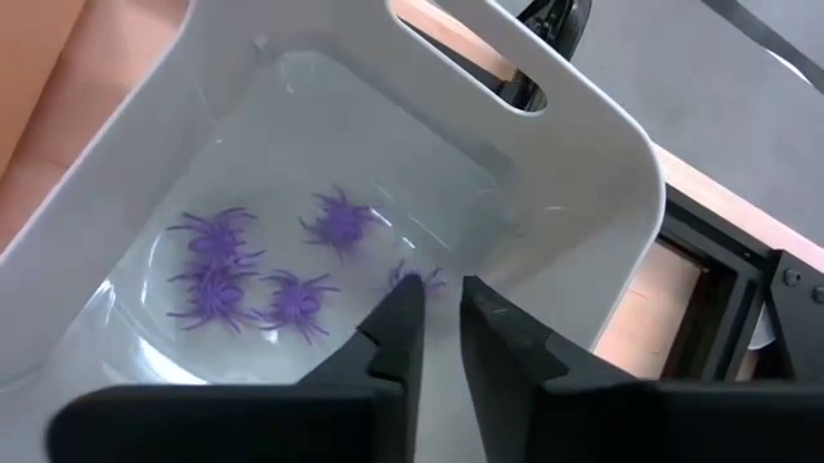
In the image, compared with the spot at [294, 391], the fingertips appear higher.
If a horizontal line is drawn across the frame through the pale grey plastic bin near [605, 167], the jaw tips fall below it.
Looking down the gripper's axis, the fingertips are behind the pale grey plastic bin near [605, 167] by 3 centimeters.
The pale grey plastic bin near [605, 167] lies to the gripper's right.
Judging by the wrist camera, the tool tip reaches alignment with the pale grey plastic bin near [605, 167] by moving up.
